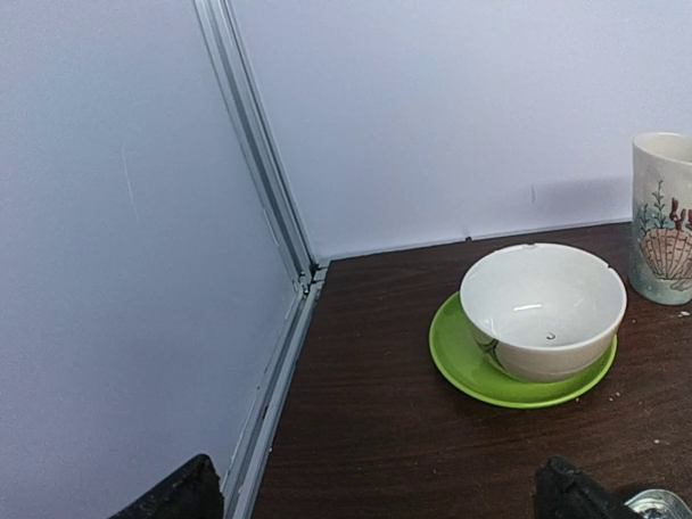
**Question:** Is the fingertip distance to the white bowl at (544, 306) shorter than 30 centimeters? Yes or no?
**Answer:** yes

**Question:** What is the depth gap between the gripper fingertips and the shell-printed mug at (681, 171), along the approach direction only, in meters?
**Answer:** 0.166

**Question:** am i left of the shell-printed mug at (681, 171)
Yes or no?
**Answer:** yes

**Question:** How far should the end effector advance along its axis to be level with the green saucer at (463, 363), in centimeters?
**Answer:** 17.1

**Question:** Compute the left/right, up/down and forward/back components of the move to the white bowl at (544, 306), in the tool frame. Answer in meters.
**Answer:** right by 0.135, down by 0.049 and forward by 0.195

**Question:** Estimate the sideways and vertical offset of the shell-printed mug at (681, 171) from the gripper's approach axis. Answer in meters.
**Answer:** right by 0.224 and up by 0.076

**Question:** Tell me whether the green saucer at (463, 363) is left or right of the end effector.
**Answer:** right

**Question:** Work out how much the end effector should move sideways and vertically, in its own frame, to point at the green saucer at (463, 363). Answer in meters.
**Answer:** right by 0.066 and down by 0.085

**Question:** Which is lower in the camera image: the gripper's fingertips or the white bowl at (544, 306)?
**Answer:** the gripper's fingertips

